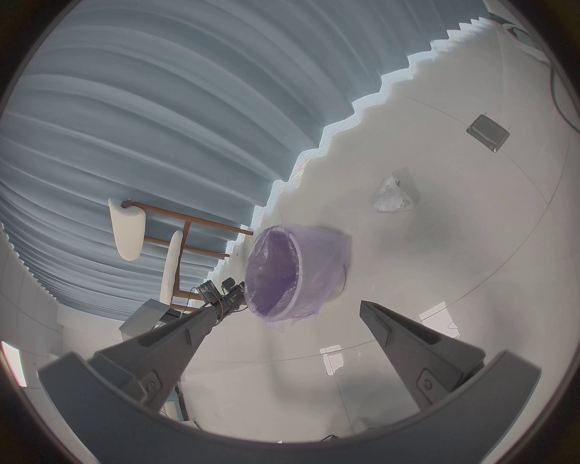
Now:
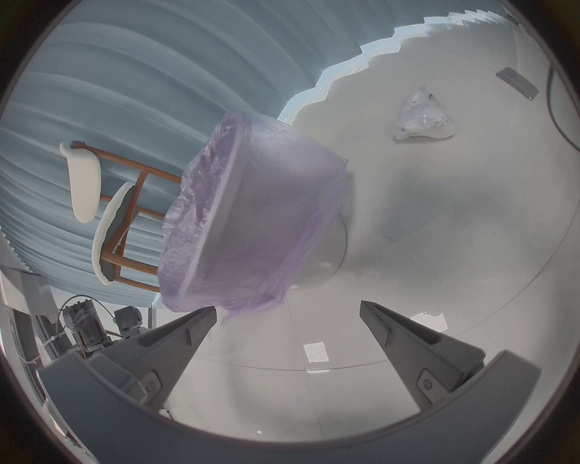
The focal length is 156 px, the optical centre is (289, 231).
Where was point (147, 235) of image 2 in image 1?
[183, 265]
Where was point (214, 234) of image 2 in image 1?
[300, 295]
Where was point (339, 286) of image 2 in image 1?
[343, 301]
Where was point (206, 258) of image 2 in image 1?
[297, 302]
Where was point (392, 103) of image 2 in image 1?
[376, 174]
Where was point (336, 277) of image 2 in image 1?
[341, 295]
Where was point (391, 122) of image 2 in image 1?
[374, 192]
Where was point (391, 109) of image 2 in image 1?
[375, 180]
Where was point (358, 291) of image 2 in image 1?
[353, 303]
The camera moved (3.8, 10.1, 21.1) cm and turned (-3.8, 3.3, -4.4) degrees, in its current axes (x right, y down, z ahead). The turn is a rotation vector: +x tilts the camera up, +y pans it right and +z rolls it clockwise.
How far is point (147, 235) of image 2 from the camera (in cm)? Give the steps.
Match in image 1: (183, 265)
Lens distortion: too large to triangulate
Depth ≈ 80.9 cm
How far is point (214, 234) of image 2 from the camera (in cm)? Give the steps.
Match in image 1: (300, 295)
Lens distortion: small
Without the rotation = (300, 295) rotated by (3.8, -3.3, 4.4) degrees = (286, 283)
Disparity in x = 286 - 214 = 72 px
Pixels from centre = 286 - 289 = -3 px
Depth = (focal length × move right - pixels from centre × move ahead) / disparity = (156 × 3.8 - (-3) × 21.1) / 72 = (592.8 - (-63.3)) / 72 = 656.1 / 72 = 9.1 cm
